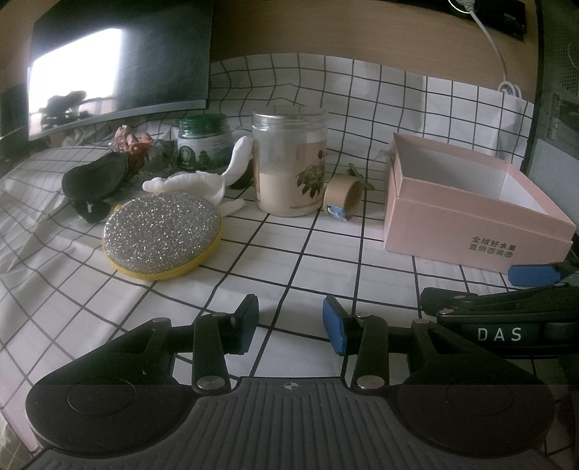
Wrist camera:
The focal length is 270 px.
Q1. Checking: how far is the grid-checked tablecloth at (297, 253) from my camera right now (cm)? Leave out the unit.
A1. 22.6

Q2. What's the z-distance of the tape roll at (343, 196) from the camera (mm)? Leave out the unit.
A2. 243

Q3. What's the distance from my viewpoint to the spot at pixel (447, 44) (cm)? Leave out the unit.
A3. 32.0

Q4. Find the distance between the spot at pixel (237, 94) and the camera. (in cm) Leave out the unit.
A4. 45.1

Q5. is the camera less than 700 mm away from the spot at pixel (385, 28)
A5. yes

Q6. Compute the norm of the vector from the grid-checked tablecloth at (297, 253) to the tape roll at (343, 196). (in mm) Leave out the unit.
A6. 68

